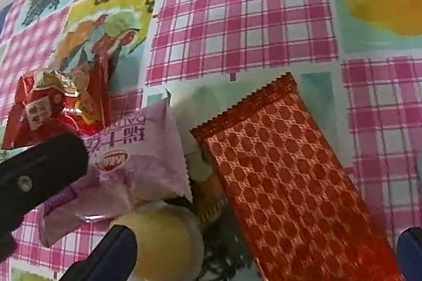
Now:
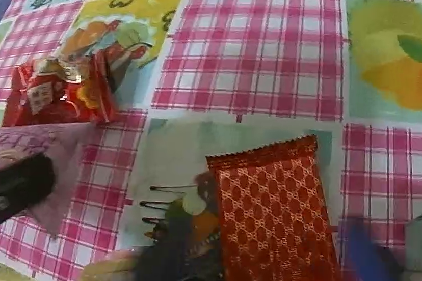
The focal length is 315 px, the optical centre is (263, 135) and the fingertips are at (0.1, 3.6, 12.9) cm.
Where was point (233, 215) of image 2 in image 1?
[233, 176]
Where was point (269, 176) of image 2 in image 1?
[257, 125]
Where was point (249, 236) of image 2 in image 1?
[256, 191]
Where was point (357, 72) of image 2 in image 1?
[346, 10]
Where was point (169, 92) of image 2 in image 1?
[162, 67]
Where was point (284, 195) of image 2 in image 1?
[277, 138]
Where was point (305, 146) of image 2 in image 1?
[283, 86]
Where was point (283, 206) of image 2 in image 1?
[280, 150]
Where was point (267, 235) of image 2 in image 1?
[274, 184]
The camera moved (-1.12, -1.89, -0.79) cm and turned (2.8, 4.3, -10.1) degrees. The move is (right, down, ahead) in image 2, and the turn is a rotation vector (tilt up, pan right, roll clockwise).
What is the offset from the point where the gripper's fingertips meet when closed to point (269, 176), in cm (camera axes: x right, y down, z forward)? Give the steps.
In image 1: (257, 125)
Lens distortion: small
Corrected for the turn = (257, 125) rotated by (-2.8, -4.3, 10.1) degrees = (234, 137)
Parallax in y = 137 − 176 = -39 px
Pixels from centre = 137 − 135 = 2 px
Depth = (focal length × move down − pixels from centre × move ahead) / parallax = (315 × (-1.89) − 2 × (-0.79)) / (-39) = (-595.35 − (-1.58)) / (-39) = -593.77 / (-39) = 15.2 cm
Right of the camera = (x − centre x) × depth / focal length = (269 − 263) × 15.2 / 315 = 0.3 cm
Down from the camera = (y − centre y) × depth / focal length = (176 − 135) × 15.2 / 315 = 2.0 cm
From the fingertips = (right, down, depth) − fingertips = (0.3, 2.0, 15.2) − (0.1, 3.6, 12.9) = (0.2, -1.6, 2.3) cm
Between the fingers? no
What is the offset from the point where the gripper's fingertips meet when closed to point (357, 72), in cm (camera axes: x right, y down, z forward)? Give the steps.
In image 1: (346, 10)
Lens distortion: too large to triangulate
Depth by eye ≈ 19.2 cm
Right of the camera ≈ 6.0 cm
Down from the camera ≈ -4.0 cm
From the fingertips = (right, down, depth) − fingertips = (6.0, -4.0, 19.2) − (0.1, 3.6, 12.9) = (5.9, -7.6, 6.3) cm
Between the fingers? no
